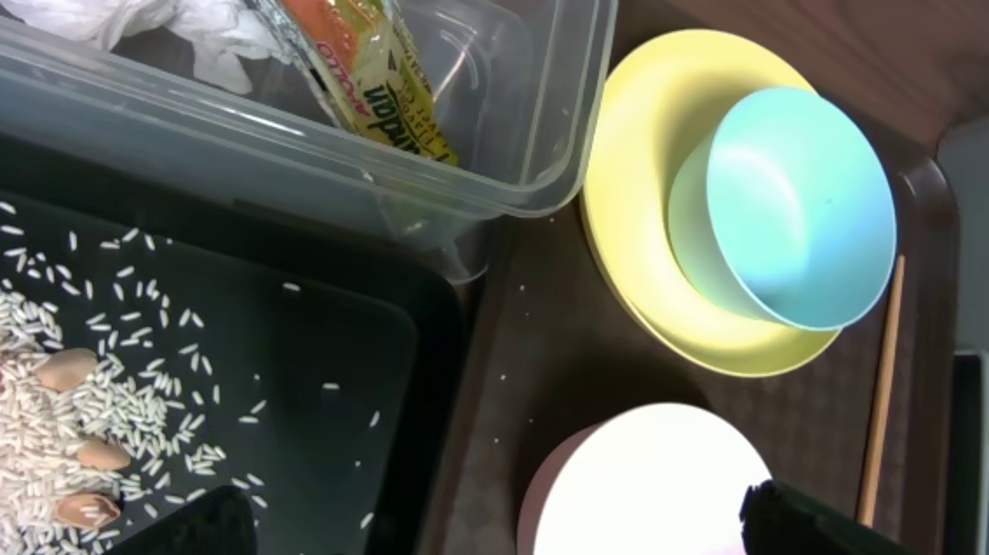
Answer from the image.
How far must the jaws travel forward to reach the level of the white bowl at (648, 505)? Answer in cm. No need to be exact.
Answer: Approx. 13 cm
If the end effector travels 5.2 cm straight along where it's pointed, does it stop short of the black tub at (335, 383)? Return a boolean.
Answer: True
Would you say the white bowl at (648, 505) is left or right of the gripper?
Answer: Right
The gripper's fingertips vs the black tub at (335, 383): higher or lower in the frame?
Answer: Lower
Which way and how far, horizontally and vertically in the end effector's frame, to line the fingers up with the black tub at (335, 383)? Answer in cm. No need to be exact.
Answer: 7 cm to the left, 6 cm down
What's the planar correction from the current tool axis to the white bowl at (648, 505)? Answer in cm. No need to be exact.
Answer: 7 cm to the right, 13 cm down
